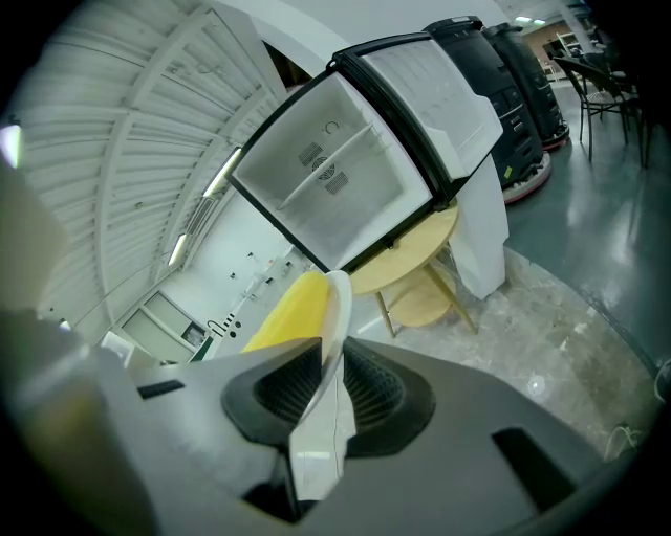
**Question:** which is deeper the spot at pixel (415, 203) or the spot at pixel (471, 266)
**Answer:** The spot at pixel (471, 266)

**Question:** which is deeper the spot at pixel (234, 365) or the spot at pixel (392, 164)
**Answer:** The spot at pixel (392, 164)

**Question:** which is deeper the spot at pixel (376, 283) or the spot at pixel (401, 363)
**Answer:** The spot at pixel (376, 283)

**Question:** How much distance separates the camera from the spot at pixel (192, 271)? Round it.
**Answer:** 429cm

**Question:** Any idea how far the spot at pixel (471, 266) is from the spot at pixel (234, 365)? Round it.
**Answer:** 96cm

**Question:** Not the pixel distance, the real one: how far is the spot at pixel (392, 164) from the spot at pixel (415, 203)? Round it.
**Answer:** 15cm

